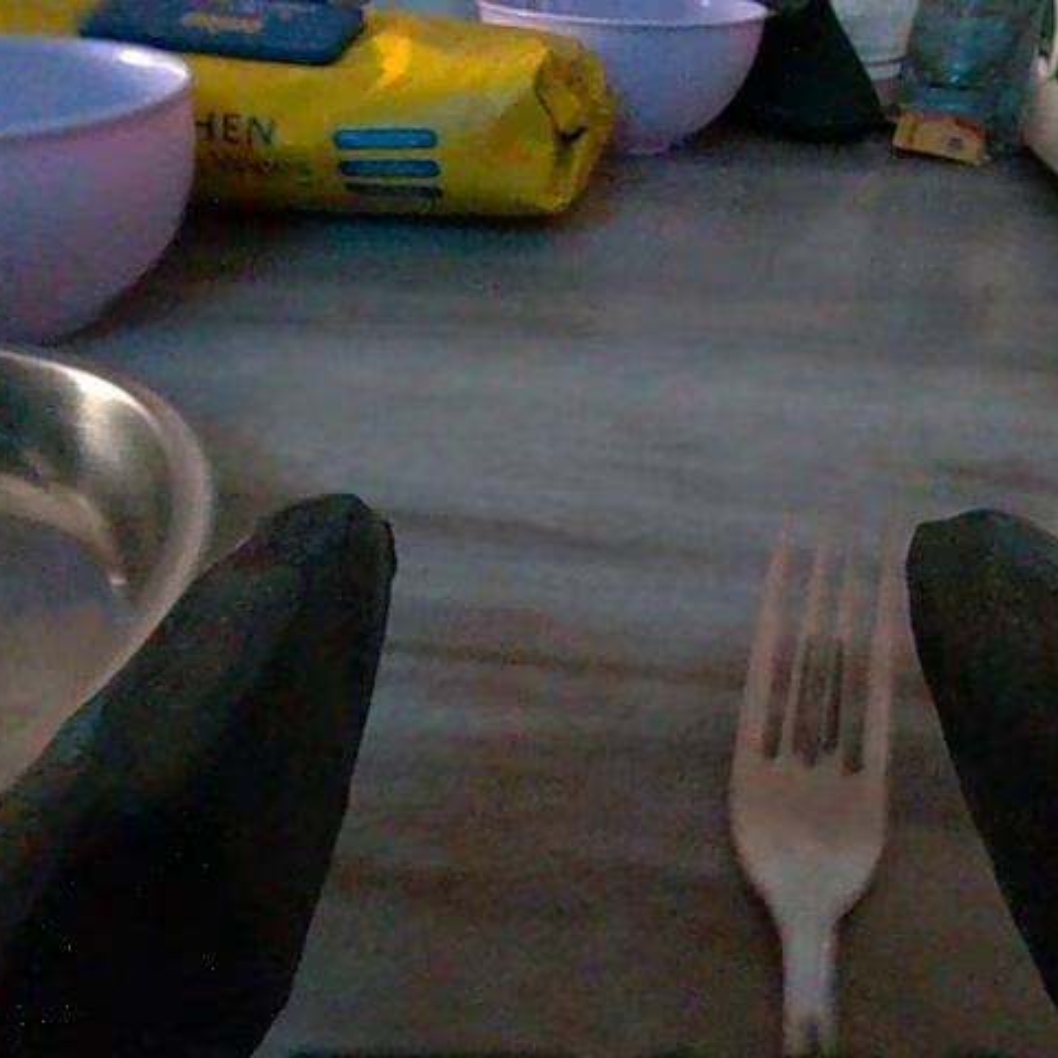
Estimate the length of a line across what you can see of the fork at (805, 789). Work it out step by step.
Real size ≈ 2.3 cm
Endpoints: (730, 786), (889, 794)
Size in the image = √((889 - 730)² + (794 - 786)²) = 159 px
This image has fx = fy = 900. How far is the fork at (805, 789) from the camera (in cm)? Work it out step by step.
Distance from the camera = focal length · real size / size in the image = 900 · 2.3 / 159 = 13.0 cm
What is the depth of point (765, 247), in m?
0.330
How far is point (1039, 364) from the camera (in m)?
0.253
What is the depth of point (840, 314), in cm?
28.0
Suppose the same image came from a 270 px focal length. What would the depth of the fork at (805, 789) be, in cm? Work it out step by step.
Distance from the camera = focal length · real size / size in the image = 270 · 2.3 / 159 = 3.9 cm
